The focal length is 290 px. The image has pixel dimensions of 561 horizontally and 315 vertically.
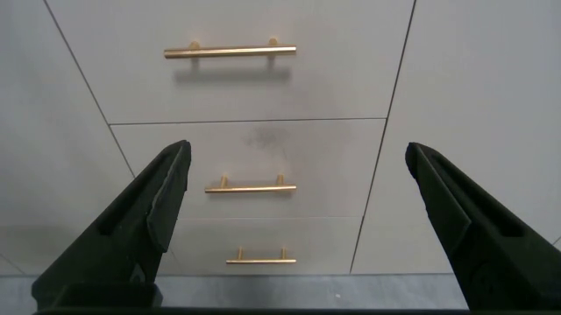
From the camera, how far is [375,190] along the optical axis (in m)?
0.545

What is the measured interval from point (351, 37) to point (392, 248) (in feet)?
1.765

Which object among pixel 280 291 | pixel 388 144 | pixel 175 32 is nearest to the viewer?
pixel 175 32

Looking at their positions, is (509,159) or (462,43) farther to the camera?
(509,159)

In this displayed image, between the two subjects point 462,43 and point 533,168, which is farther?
point 533,168

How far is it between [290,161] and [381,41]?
0.230 meters

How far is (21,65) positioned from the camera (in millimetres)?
357

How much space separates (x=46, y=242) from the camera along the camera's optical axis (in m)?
0.661

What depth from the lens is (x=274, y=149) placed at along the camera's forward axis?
1.533ft

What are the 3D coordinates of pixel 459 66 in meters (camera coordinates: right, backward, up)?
(0.238, -0.374, 0.119)

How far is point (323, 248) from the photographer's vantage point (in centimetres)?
68.6

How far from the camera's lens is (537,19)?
0.334 meters

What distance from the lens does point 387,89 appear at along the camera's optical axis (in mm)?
395

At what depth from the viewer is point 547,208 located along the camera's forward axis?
0.598 metres

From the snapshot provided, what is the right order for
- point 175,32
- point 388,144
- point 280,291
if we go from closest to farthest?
point 175,32 < point 388,144 < point 280,291

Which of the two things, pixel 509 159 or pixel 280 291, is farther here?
pixel 280 291

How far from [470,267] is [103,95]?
438mm

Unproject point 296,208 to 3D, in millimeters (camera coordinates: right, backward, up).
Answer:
(36, -578, -104)

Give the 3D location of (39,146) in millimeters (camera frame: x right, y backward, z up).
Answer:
(-379, -450, 17)

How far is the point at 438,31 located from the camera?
13.42 inches

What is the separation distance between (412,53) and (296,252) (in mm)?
512

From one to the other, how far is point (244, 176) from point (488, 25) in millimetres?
402

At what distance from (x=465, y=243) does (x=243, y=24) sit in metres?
0.318
